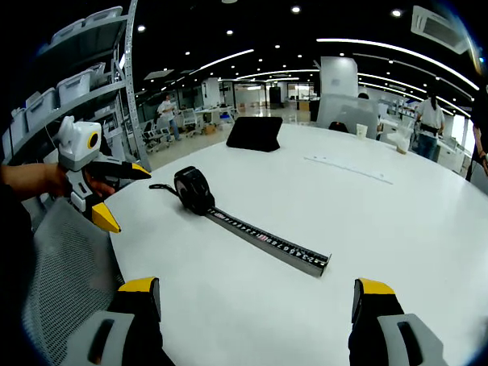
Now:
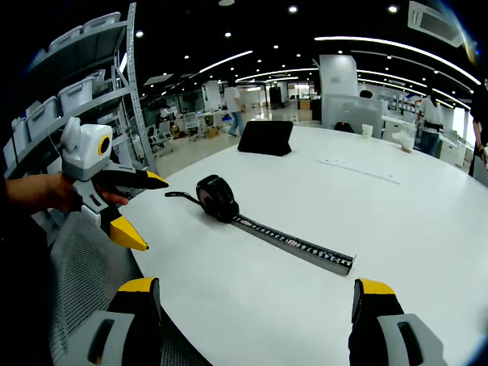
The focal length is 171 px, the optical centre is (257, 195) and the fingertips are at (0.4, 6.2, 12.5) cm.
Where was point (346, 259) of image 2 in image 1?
[320, 258]
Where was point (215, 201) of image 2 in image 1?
[190, 193]
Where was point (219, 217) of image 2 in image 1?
[194, 208]
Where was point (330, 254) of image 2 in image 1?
[302, 252]
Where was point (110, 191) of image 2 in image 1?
[99, 180]
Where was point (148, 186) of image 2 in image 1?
[132, 177]
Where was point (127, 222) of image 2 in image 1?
[105, 207]
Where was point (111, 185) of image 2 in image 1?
[101, 176]
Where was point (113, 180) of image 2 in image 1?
[101, 170]
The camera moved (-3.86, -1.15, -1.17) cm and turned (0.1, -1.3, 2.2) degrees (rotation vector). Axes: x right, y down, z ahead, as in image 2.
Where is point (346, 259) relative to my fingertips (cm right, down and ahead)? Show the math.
In image 1: (320, 258)
Lens distortion: too large to triangulate
Estimated depth ~ 21.4 cm
Right of the camera ~ 13.1 cm
Down from the camera ~ 9.3 cm
From the fingertips = (right, down, depth) - fingertips = (13.1, 9.3, 21.4) - (0.4, 6.2, 12.5) = (12.7, 3.1, 8.9) cm
Between the fingers? no
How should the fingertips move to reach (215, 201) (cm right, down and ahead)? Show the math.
In image 1: (190, 193)
Lens distortion: too large to triangulate
Estimated depth ~ 32.2 cm
Right of the camera = (x - centre x) * depth / focal length = (215 - 257) * 32.2 / 171 = -7.9 cm
Down from the camera = (y - centre y) * depth / focal length = (201 - 195) * 32.2 / 171 = 1.1 cm
From the fingertips = (right, down, depth) - fingertips = (-7.9, 1.1, 32.2) - (0.4, 6.2, 12.5) = (-8.3, -5.1, 19.7) cm
Between the fingers? no
